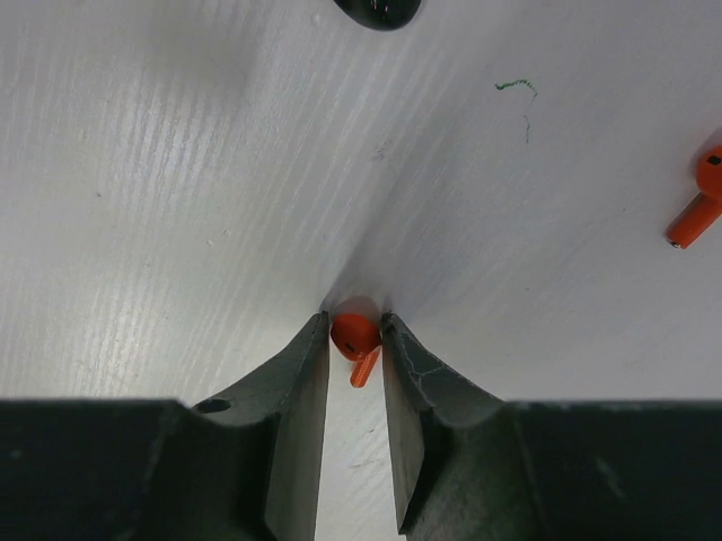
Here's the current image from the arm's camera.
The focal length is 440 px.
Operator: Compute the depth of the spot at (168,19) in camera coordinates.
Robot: Approximately 0.104 metres.
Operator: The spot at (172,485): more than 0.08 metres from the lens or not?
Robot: Nope.
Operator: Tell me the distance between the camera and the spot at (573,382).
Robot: Approximately 0.164 metres.
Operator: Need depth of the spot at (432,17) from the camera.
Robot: Approximately 0.103 metres.
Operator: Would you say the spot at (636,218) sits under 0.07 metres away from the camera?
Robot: Nope.
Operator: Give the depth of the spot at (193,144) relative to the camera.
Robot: Approximately 0.120 metres.
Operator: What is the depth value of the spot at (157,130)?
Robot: Approximately 0.118 metres.
